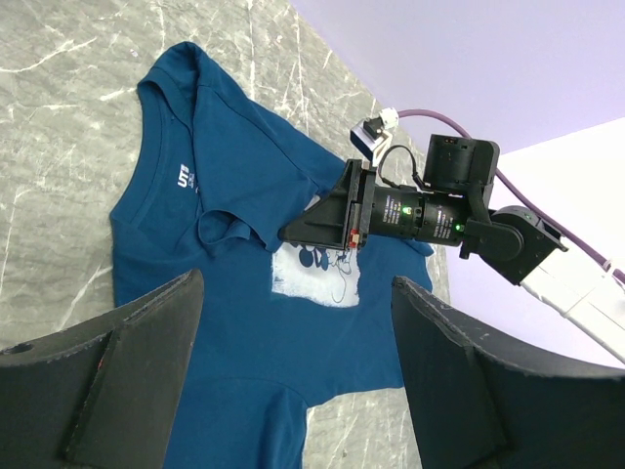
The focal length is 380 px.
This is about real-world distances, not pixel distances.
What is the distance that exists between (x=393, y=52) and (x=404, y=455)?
2.209ft

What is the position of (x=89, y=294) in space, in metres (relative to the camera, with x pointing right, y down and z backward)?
(-0.165, 0.043, -0.282)

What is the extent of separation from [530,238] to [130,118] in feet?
1.289

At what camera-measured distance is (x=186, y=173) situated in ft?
1.208

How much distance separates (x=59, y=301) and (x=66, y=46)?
205 mm

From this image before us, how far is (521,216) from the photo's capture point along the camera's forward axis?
37.8cm

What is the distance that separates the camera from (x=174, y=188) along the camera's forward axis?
1.162ft

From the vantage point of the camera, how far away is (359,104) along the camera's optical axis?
0.715 metres

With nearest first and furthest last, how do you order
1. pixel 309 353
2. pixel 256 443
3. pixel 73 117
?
1. pixel 73 117
2. pixel 256 443
3. pixel 309 353

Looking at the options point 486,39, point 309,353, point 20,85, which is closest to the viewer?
point 20,85

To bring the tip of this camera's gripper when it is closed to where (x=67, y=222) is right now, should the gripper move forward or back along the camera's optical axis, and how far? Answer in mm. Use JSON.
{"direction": "forward", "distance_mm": 132}

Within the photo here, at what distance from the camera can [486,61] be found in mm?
688

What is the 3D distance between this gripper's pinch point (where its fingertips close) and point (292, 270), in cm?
31.4

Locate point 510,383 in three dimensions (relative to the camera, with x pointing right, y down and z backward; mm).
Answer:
(31, 23, -60)

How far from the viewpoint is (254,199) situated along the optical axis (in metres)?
0.423

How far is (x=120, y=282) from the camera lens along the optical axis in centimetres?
29.6

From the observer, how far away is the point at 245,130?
44.1cm

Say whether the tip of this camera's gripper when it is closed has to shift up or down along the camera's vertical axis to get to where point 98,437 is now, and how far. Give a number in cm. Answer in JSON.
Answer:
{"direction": "down", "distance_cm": 2.4}

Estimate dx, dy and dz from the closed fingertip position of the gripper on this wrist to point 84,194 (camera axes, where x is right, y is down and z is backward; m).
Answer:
(-0.170, -0.050, -0.145)

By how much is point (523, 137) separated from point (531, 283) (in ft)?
2.088

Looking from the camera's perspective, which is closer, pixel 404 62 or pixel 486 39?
pixel 486 39

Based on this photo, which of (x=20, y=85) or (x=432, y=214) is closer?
(x=20, y=85)

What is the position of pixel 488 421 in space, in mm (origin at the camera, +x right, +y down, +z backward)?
(31, 33, -67)

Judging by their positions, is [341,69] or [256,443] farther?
[341,69]

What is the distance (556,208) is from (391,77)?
1.510 feet

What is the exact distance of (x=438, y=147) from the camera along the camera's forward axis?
398 millimetres

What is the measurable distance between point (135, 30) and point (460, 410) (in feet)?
1.368
